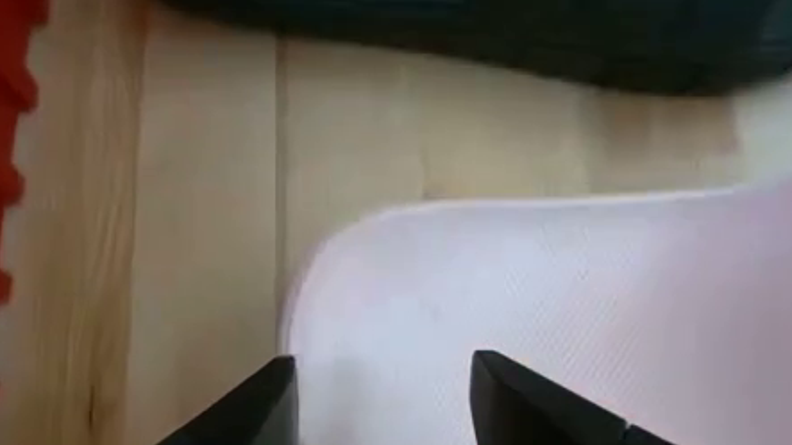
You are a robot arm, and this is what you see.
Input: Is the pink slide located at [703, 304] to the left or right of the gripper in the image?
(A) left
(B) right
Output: B
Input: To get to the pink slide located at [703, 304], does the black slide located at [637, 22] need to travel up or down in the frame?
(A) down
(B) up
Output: A
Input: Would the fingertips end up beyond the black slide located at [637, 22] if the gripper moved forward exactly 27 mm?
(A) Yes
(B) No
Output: B
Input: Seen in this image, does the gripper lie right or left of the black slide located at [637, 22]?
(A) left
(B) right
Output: A
